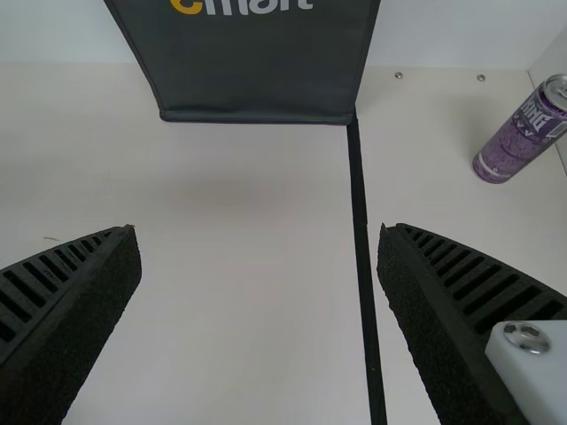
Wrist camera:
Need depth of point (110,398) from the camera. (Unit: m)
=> 0.379m
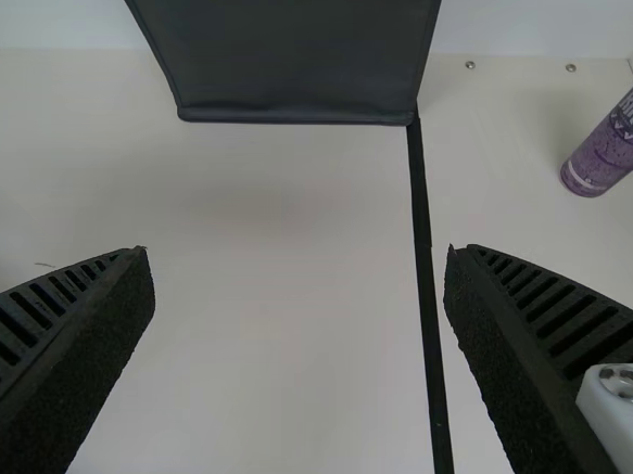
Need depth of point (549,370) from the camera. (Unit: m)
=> 0.069m
